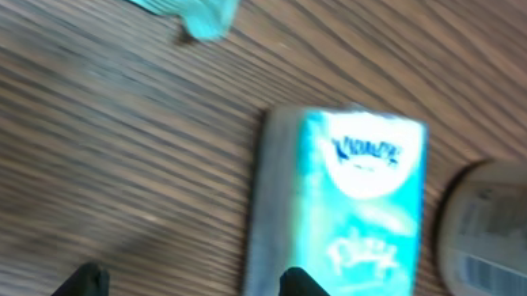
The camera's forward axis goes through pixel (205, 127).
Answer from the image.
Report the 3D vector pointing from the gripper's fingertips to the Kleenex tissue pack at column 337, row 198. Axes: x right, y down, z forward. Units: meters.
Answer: 0.039, -0.014, 0.033
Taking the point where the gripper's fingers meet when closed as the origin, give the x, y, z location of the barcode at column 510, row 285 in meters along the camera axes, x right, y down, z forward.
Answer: 0.106, 0.020, 0.056
